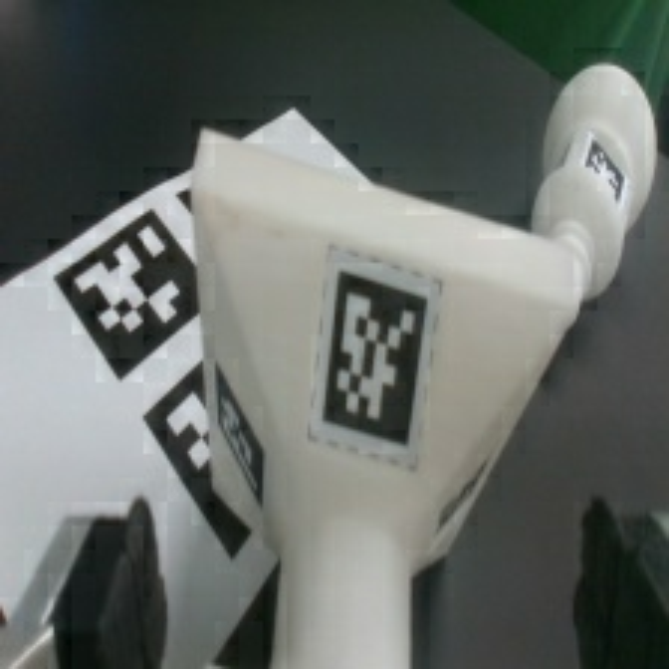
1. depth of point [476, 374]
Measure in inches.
The camera is 4 inches from point [476, 374].
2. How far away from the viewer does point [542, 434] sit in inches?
About 8 inches.
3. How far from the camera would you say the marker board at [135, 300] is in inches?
Somewhere near 8 inches.
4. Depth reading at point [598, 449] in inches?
Depth: 8 inches.
